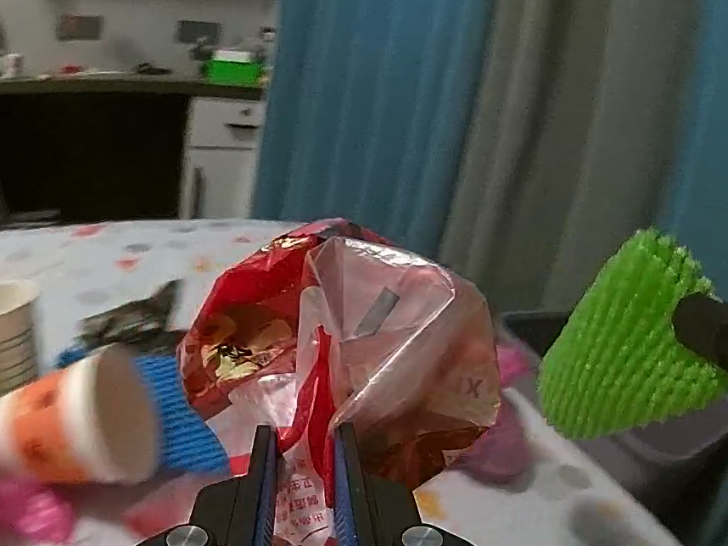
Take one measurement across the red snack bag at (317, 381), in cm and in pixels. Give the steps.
Physical span: about 7.8 cm
Endpoints: (224, 444), (467, 281)
Span in pixels = sqrt((467 - 224)^2 + (444 - 281)^2) = 293 px
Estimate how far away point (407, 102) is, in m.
0.801
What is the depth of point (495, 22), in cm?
59.2
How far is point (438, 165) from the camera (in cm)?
71.9
